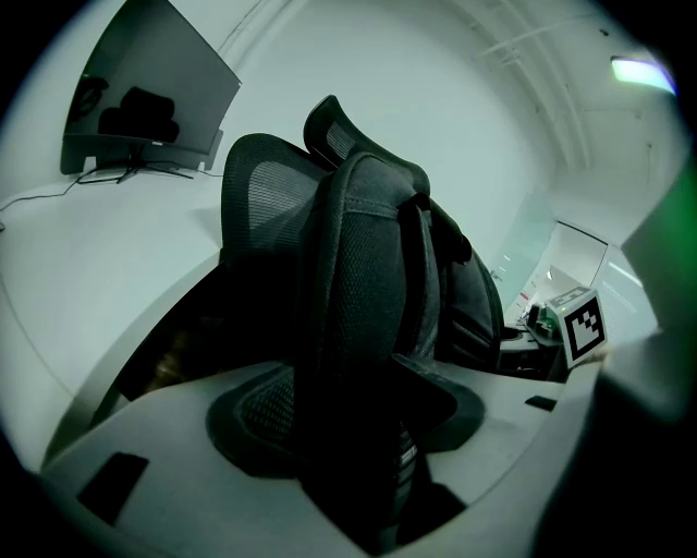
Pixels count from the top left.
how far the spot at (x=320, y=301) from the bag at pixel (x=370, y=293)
Approx. 2.7 centimeters.
